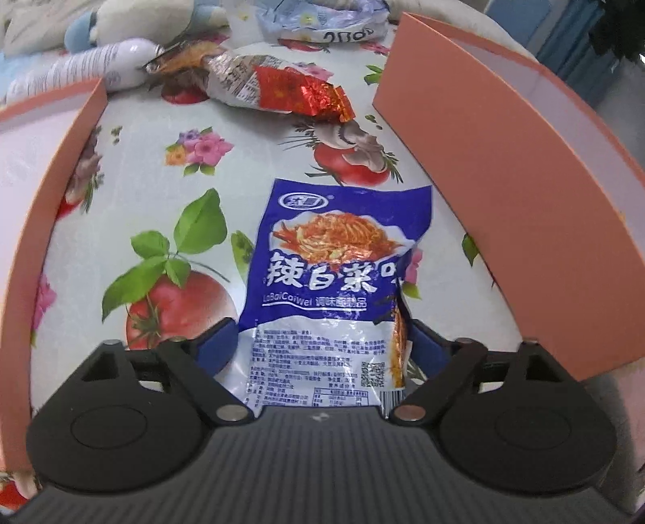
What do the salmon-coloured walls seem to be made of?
They look like stiff cardboard.
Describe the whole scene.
A blue and white food packet with Chinese writing lies on a cloth printed with tomatoes, leaves and flowers, between the two black gripper fingers. Salmon-coloured box pieces stand on the left and right. Behind the packet are a shiny red and silver wrapper, a white bottle, another blue and white packet and a soft toy.
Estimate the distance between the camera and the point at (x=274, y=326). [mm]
156
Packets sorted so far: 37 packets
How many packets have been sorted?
37 packets
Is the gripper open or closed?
The gripper looks open, with its two fingers apart on either side of the packet.
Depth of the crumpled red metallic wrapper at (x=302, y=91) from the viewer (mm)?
258
